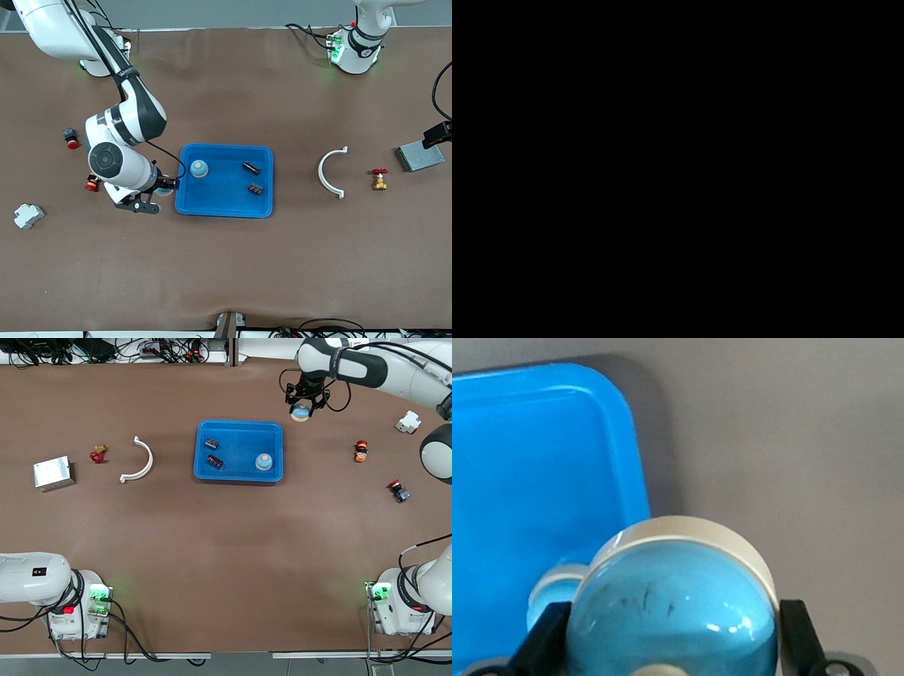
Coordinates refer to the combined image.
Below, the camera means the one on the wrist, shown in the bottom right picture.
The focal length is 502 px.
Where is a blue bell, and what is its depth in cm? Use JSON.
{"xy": [673, 644], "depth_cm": 11.9}
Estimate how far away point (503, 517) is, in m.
0.334
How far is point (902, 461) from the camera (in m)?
0.308
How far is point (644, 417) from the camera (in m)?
0.309
